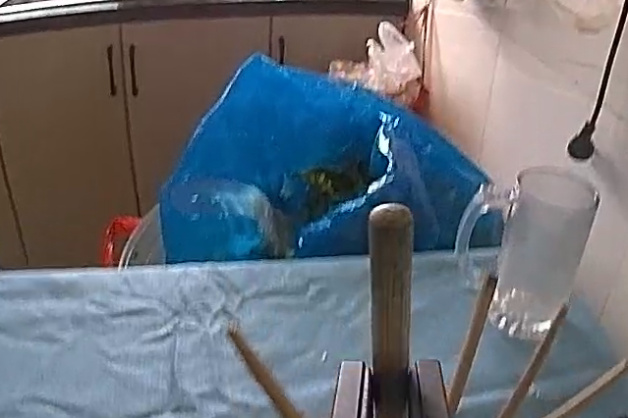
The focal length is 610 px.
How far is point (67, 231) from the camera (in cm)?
151.8
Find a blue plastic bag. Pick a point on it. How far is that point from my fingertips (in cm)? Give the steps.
Where the fingertips would meet: at (389, 380), depth: about 13.1 cm
Blue plastic bag: at (278, 127), depth: about 83.7 cm
Forward = object depth - fingertip depth = 83.7 - 13.1 = 70.6 cm
Right of the fingertips: about -15.8 cm
Down from the fingertips: about -17.1 cm
Distance = sqrt(forward^2 + right^2 + down^2) = sqrt(70.6^2 + (-15.8)^2 + (-17.1)^2) = 74.3 cm
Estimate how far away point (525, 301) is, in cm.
57.2
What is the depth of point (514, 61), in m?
0.98
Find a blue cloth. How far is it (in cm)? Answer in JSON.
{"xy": [49, 405], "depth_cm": 43.3}
